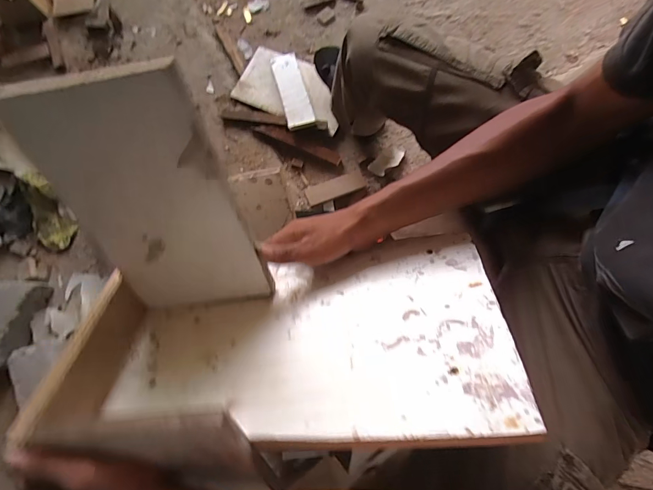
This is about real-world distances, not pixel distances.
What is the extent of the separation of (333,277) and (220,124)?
80.0 cm

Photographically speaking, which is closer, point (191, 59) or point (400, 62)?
point (400, 62)

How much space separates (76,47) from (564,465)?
1.499 m

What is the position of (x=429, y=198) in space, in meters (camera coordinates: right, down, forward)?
(0.114, -0.052, 0.409)

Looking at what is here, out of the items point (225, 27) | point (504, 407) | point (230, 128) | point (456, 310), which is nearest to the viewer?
point (504, 407)

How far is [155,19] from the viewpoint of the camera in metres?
1.162

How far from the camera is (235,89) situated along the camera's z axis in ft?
3.541

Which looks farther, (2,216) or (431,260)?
(2,216)

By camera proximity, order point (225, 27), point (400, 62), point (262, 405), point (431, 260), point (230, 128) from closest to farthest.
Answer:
1. point (262, 405)
2. point (431, 260)
3. point (400, 62)
4. point (230, 128)
5. point (225, 27)

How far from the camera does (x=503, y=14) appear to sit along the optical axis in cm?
110.9

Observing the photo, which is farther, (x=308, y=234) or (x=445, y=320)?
(x=308, y=234)

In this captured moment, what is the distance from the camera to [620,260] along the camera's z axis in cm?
28.8

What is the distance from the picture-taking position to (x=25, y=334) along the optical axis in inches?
37.45

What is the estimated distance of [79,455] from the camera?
0.294m

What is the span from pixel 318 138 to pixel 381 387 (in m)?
0.834

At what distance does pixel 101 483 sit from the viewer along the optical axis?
0.290m

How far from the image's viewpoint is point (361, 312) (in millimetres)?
384

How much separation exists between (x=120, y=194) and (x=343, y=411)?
283mm

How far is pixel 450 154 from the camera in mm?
402

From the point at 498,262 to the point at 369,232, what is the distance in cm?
18.5

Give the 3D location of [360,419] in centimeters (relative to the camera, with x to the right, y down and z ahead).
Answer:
(2.7, 13.8, 30.6)

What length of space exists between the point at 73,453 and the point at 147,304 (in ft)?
0.531

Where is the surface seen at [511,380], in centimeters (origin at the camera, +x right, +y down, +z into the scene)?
(15.0, 10.9, 30.5)
